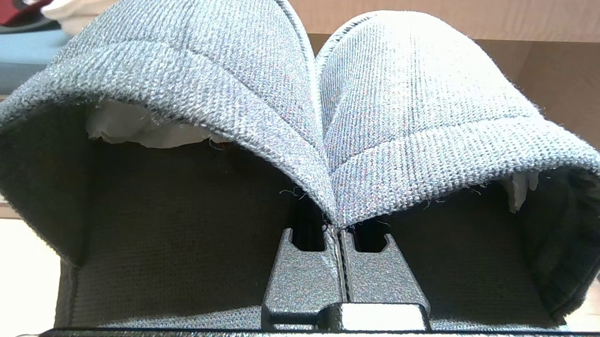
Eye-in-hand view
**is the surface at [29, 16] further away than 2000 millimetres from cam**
No.

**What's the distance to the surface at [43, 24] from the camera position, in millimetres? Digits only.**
864

